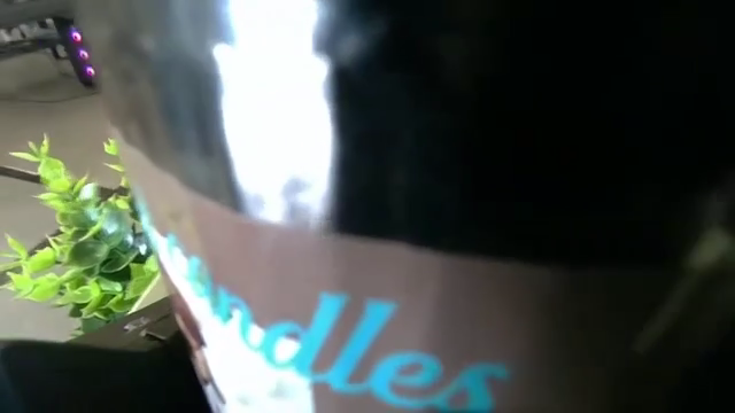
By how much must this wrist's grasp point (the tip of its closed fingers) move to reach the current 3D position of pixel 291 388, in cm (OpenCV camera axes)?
(-2.2, 0.8, -5.3)

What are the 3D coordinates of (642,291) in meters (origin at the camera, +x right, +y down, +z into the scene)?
(0.036, 0.011, 0.048)

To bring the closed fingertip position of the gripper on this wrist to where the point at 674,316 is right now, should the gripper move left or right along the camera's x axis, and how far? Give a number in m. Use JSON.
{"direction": "right", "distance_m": 0.031}

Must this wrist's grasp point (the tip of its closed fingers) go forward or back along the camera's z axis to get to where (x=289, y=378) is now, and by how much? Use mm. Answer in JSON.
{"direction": "back", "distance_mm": 53}

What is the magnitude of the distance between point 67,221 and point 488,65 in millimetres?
176

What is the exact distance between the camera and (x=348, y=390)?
0.06 m

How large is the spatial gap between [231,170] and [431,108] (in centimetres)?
2.8

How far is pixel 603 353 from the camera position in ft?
0.17

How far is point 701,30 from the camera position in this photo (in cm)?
3.7

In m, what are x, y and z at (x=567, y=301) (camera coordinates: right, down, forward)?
(0.026, 0.012, 0.048)

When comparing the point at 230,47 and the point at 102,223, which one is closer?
the point at 230,47

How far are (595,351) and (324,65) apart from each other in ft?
0.17

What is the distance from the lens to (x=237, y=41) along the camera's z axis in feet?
0.14

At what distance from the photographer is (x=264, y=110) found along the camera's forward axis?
46 mm

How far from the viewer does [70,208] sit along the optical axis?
147 millimetres

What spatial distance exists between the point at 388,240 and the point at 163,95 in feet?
0.12

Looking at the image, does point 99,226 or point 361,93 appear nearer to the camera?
point 361,93

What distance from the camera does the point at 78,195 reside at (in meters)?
0.15

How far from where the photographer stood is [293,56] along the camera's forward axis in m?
0.04

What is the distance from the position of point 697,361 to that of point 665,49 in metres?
0.04

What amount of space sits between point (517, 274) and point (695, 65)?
0.03 m

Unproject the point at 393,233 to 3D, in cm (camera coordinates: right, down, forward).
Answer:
(0.3, 0.3, 4.8)

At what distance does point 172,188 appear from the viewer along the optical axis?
0.181ft

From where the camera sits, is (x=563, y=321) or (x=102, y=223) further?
(x=102, y=223)

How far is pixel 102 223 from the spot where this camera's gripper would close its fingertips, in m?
0.13
